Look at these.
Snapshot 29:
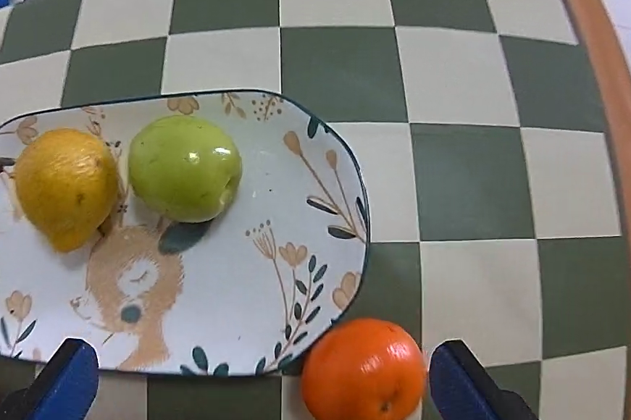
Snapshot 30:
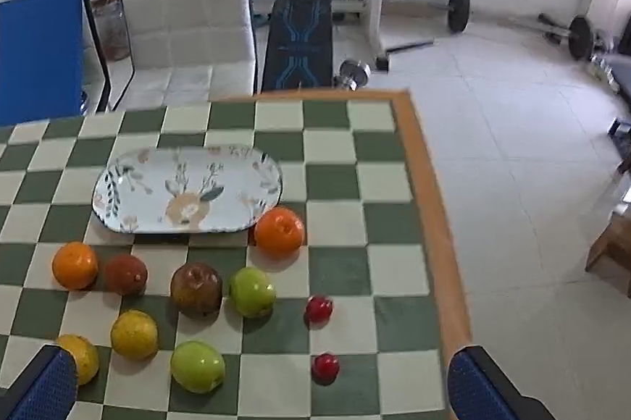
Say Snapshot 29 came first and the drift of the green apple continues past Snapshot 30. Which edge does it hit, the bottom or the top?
The bottom.
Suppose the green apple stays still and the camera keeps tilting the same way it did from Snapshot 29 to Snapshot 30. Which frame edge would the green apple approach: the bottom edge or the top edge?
The bottom edge.
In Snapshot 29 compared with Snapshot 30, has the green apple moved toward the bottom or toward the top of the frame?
Toward the top.
